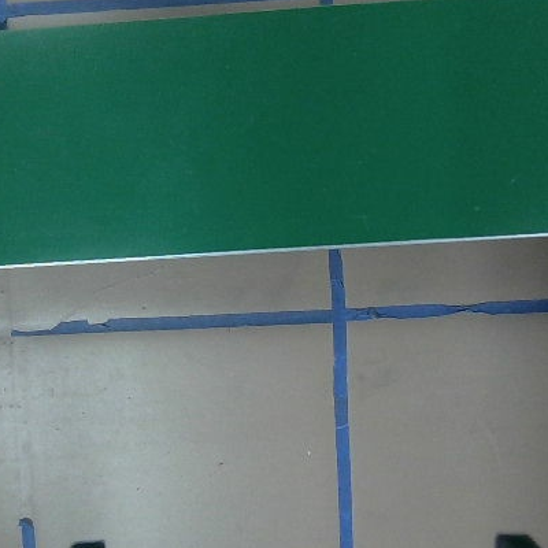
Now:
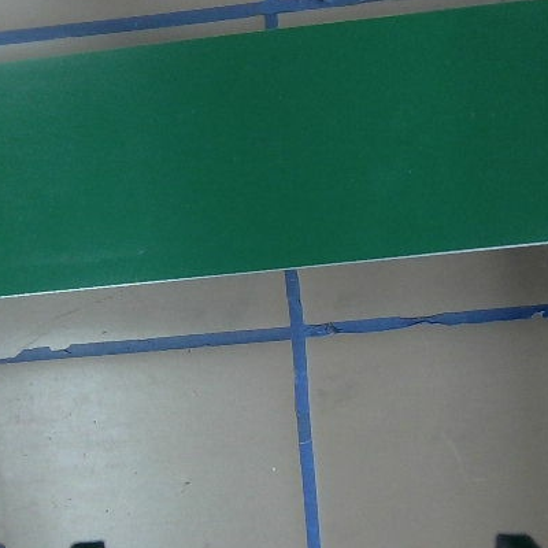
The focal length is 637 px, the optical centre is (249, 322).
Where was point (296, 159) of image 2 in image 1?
[354, 137]
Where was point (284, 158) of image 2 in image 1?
[342, 135]
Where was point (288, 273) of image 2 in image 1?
[332, 255]
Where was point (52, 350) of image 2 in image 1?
[90, 323]
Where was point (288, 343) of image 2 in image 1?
[329, 326]
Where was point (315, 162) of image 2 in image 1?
[373, 140]
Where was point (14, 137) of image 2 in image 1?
[70, 103]
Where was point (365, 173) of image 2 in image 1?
[423, 153]
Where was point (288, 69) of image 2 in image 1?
[350, 46]
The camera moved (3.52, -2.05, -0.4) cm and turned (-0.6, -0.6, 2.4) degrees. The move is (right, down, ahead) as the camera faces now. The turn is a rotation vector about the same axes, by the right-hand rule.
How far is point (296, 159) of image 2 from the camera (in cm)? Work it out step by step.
Match in image 1: (354, 137)
Lens distortion: small
Without the rotation = (354, 137) rotated by (0.6, 0.6, -2.4) degrees = (353, 125)
Disparity in x = 353 - 296 = 57 px
Pixels from centre = 353 - 249 = 104 px
Depth = (focal length × move right - pixels from centre × move ahead) / disparity = (637 × 3.52 - 104 × (-0.4)) / 57 = (2242.24 - (-41.6)) / 57 = 2283.84 / 57 = 40.1 cm
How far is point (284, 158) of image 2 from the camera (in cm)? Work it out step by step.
Match in image 1: (342, 135)
Lens distortion: small
Without the rotation = (342, 135) rotated by (0.6, 0.6, -2.4) degrees = (341, 124)
Disparity in x = 341 - 284 = 57 px
Pixels from centre = 341 - 249 = 92 px
Depth = (focal length × move right - pixels from centre × move ahead) / disparity = (637 × 3.52 - 92 × (-0.4)) / 57 = (2242.24 - (-36.8)) / 57 = 2279.04 / 57 = 40.0 cm
